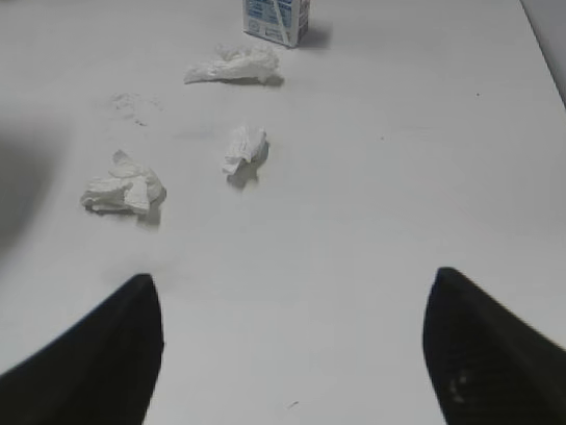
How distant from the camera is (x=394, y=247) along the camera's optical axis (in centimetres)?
39.2

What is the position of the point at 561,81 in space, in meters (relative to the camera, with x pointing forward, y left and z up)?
(0.530, -0.293, 0.137)

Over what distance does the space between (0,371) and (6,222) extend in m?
0.127

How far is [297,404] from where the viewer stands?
324mm

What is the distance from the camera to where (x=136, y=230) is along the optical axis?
41.0 cm

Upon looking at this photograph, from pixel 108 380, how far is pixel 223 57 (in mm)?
479

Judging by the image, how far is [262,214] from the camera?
1.364 ft

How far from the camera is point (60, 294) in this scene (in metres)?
0.377

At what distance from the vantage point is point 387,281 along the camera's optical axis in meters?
0.375

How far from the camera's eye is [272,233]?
1.324 ft

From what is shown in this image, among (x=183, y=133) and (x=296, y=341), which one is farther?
(x=183, y=133)

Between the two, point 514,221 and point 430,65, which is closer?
point 514,221

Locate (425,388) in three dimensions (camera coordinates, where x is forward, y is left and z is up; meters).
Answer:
(0.327, -0.091, -0.112)

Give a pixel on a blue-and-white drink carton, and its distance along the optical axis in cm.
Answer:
[276,4], 51.4 cm

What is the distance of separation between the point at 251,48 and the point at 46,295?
0.299 m

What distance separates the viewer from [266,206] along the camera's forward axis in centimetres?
42.0

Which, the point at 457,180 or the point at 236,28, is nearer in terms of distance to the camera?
the point at 457,180
